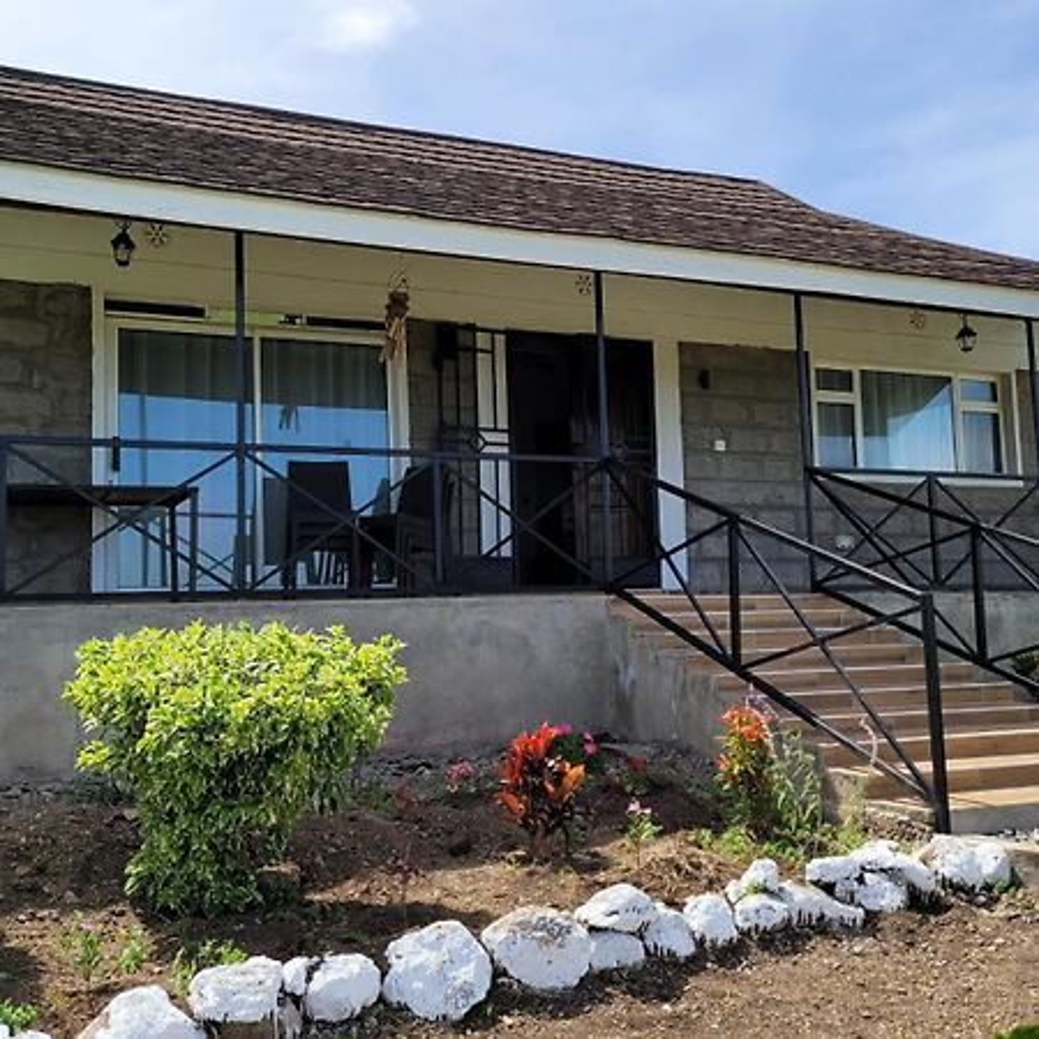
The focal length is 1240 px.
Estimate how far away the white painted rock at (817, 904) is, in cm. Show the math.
Endpoints: (780, 897), (865, 918)
Real span ~ 33.3 cm
Apparent span = sqrt((865 - 780)**2 + (918 - 897)**2) = 88 px
Distance = focal length * real span / apparent span = 1240 * 33.3 / 88 = 469.2 cm
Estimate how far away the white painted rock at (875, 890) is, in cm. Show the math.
Endpoints: (833, 890), (909, 899)
Real span ~ 30.2 cm
Apparent span = sqrt((909 - 833)**2 + (899 - 890)**2) = 77 px
Distance = focal length * real span / apparent span = 1240 * 30.2 / 77 = 486.3 cm
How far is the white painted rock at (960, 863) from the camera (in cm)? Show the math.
Endpoints: (920, 858), (1013, 870)
Real span ~ 38.9 cm
Apparent span = sqrt((1013 - 920)**2 + (870 - 858)**2) = 94 px
Distance = focal length * real span / apparent span = 1240 * 38.9 / 94 = 513.1 cm
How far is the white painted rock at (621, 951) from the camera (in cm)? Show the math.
Endpoints: (591, 951), (645, 951)
Real span ~ 18.4 cm
Apparent span = 645 - 591 = 54 px
Distance = focal length * real span / apparent span = 1240 * 18.4 / 54 = 422.5 cm
